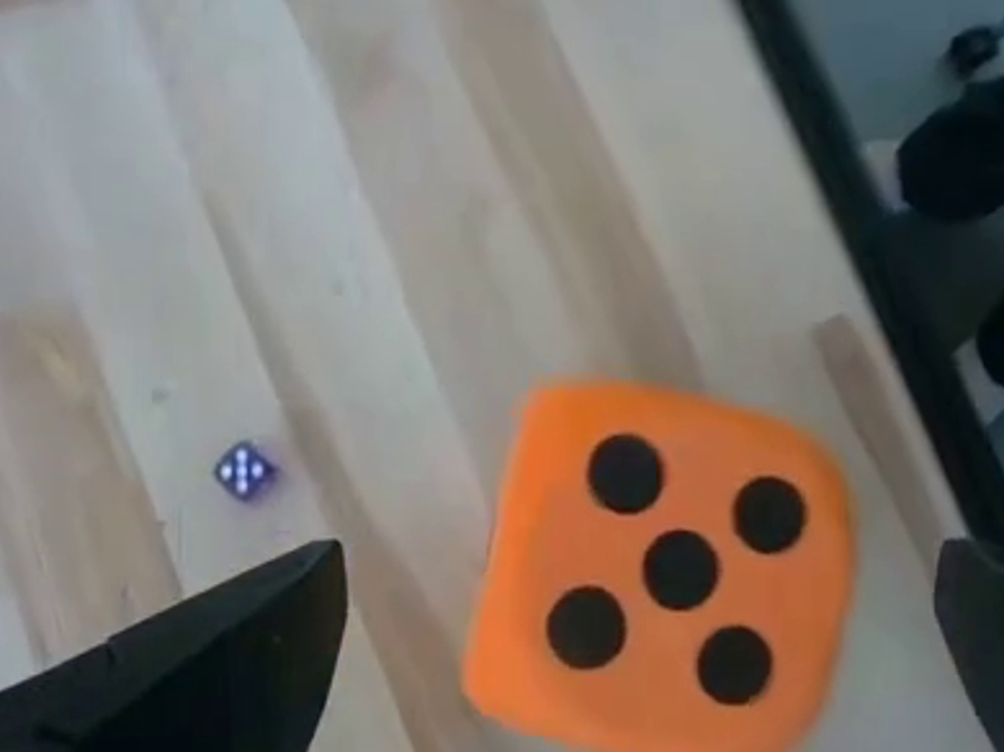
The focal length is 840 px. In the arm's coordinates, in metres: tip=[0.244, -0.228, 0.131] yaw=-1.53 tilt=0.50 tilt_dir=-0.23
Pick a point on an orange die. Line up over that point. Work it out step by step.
Orange die: at (657, 627)
Spot straight below the gripper: (574, 558)
Offset right in the image ≈ 0.017 m
Offset up in the image ≈ -0.014 m
Image right, in the arm's axes = (cos(yaw), sin(yaw)) = (cos(-1.53), sin(-1.53)) = (0.041, -0.999)
Image up, in the arm's axes = (-sin(yaw), cos(yaw)) = (0.999, 0.041)
Move = offset right × image right + offset up × image up = 0.017 × (0.041, -0.999) + (-0.014) × (0.999, 0.041) = (-0.013, -0.018) m
New position = tip + move = (0.244, -0.228) + (-0.013, -0.018) = (0.231, -0.246) m
Distance to move = √((-0.013)² + (-0.018)²) = 0.022 m
Lined up before the move (within 0.02 m)? 0.022 ≥ 0.02, so no
